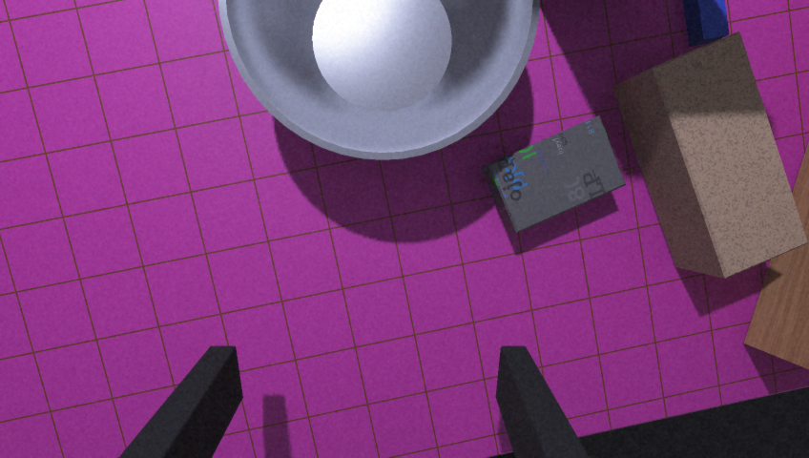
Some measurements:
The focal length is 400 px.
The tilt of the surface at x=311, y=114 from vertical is 33 degrees.
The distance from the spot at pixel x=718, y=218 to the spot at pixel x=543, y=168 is 6.9 centimeters.
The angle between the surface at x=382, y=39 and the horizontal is 0 degrees.
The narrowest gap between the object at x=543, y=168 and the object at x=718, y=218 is 1.7 centimeters.
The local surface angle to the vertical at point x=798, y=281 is 0 degrees.
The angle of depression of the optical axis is 85 degrees.
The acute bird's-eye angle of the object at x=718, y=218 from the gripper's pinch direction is 67 degrees.
